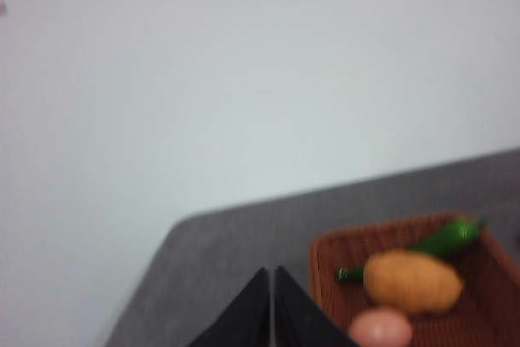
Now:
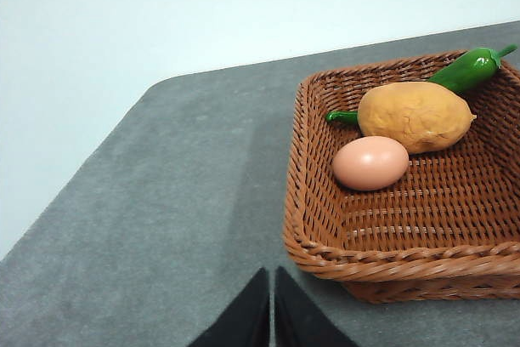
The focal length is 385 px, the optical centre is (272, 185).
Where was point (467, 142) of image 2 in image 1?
[462, 303]
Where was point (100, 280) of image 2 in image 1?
out of view
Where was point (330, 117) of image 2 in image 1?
[339, 278]
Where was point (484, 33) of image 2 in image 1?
[465, 169]
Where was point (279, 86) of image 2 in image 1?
[289, 227]
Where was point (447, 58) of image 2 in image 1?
[434, 220]
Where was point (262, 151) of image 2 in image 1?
hidden
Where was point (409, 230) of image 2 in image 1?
out of view
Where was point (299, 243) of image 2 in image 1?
out of view
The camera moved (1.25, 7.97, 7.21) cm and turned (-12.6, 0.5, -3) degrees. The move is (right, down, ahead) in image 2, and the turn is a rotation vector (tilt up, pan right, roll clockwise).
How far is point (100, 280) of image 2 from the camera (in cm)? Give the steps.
Same point in image 1: out of view, so can't triangulate
Depth by eye: about 30.4 cm
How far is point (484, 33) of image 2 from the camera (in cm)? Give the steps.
Same point in image 1: (465, 169)
Lens distortion: small
Without the rotation = (465, 169) rotated by (12.6, -0.5, 3) degrees = (470, 93)
Parallax in y = 93 - 33 = 60 px
Pixels from centre = 93 - 185 = -92 px
Depth = (focal length * move down - pixels from centre * move ahead) / parallax = (385 * 7.97 - (-92) * 7.21) / 60 = (3068.45 - (-663.32)) / 60 = 3731.77 / 60 = 62.2 cm
